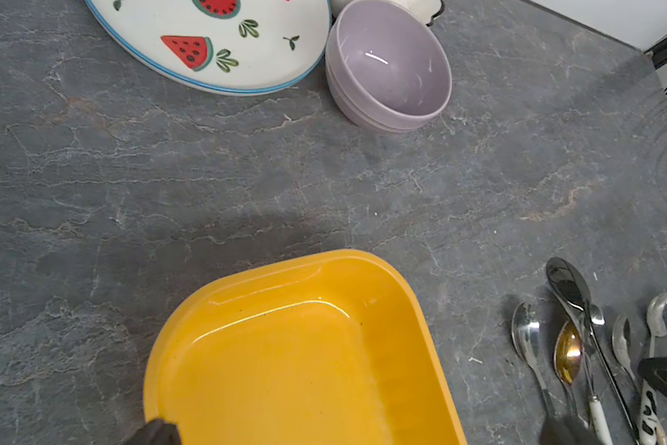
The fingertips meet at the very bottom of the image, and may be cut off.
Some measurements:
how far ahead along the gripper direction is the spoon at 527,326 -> approximately 244 millimeters
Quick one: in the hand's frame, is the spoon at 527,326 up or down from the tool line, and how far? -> down 200 millimeters
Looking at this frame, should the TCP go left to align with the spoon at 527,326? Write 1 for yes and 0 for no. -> 0
